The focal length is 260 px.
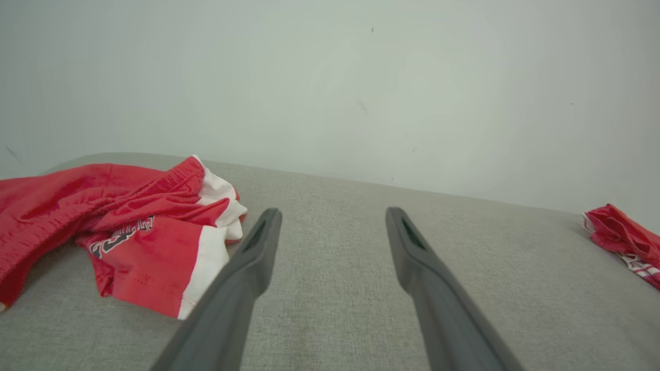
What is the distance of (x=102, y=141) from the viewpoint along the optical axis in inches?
24.48

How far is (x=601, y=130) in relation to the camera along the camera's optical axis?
2.323 ft

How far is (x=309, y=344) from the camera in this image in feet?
0.601

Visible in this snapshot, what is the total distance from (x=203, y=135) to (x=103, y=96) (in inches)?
9.20

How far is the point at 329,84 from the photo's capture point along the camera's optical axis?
59.9 cm

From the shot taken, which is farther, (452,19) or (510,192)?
(510,192)

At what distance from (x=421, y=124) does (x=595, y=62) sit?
17.98 inches

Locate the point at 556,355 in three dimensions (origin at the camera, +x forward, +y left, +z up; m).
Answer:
(0.206, -0.183, -0.138)

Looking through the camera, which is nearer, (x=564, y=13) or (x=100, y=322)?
(x=100, y=322)

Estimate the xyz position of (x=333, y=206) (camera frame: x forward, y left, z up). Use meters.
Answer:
(0.337, -0.005, -0.028)

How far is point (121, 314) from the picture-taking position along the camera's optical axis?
175 millimetres

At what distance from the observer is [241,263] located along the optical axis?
79mm

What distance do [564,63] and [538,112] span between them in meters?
0.126

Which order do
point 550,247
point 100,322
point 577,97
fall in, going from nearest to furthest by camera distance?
1. point 100,322
2. point 550,247
3. point 577,97

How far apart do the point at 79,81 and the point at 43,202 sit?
55.2cm

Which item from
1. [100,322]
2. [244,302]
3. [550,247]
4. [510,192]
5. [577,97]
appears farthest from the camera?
[510,192]

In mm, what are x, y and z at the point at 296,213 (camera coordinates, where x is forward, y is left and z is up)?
(310, 39, -34)

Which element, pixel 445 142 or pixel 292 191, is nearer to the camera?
pixel 292 191

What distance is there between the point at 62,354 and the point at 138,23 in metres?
0.608

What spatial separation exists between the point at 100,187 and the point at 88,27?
522mm

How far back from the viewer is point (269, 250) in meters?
0.088

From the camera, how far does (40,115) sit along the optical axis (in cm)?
57.2

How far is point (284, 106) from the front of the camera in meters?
0.615
